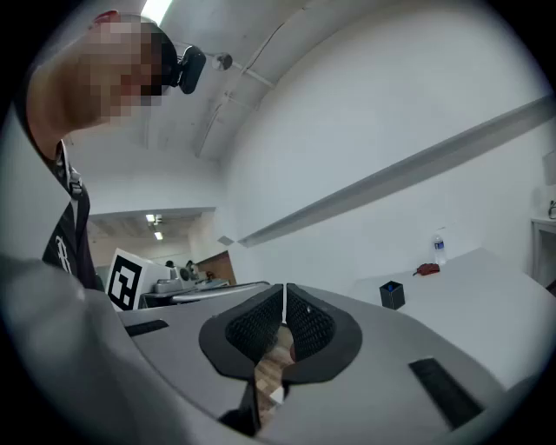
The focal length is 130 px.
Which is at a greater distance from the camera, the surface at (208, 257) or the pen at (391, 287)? the surface at (208, 257)
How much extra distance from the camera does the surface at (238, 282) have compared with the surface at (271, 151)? around 69 centimeters
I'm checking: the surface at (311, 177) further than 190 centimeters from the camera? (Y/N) N
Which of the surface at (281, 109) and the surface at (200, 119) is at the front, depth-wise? the surface at (281, 109)
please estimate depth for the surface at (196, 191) around 174 centimeters
